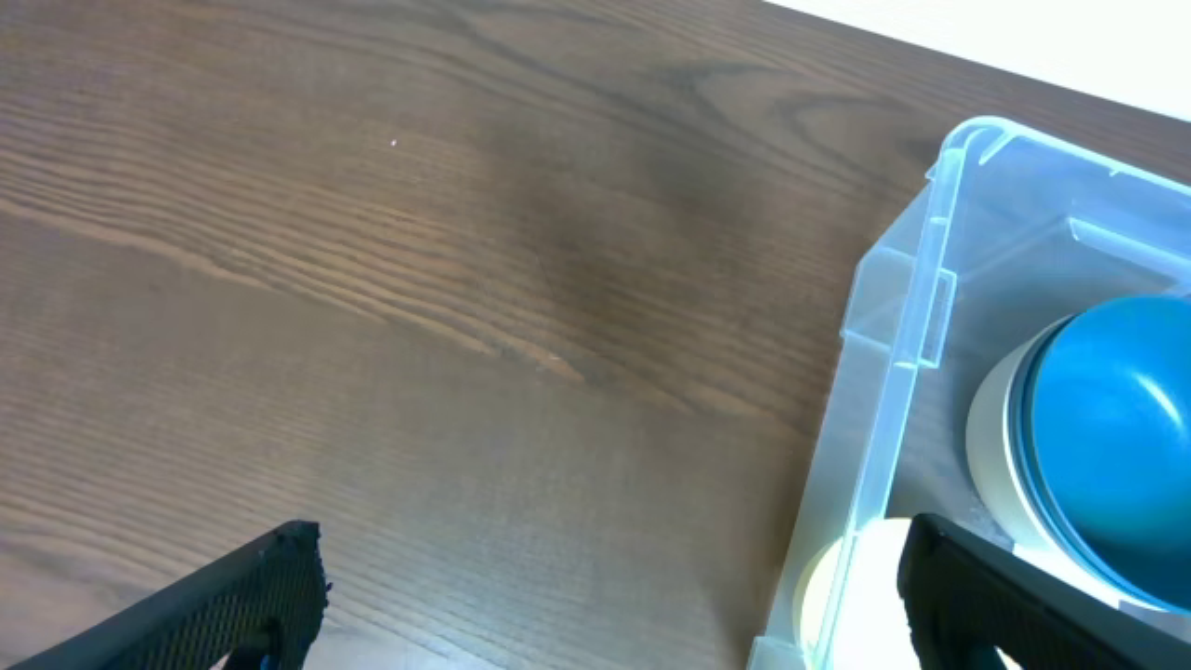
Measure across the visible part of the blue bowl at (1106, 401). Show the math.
Real span ≈ 14.8 cm
Edge pixels: (1105, 304), (1105, 579)
Span in pixels = 579 - 304 = 275 px
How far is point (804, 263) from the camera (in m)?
0.436
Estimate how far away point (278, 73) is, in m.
0.444
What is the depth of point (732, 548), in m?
0.377
